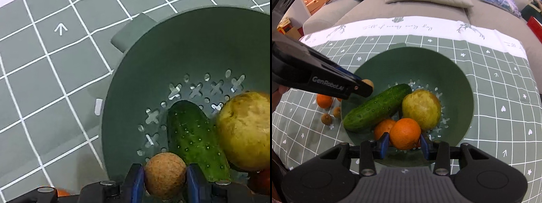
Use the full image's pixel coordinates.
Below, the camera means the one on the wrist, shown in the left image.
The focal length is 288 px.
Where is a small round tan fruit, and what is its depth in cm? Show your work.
Position in the image: (164, 175)
Opposite edges: (165, 152), (165, 200)
Size in the image = 200 - 152 = 48 px
Real size ≈ 2.6 cm
Distance from the camera = focal length * real size / size in the image = 288 * 2.6 / 48 = 15.6 cm
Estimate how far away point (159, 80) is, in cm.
24.1
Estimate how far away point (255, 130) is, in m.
0.200
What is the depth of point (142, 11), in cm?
29.5
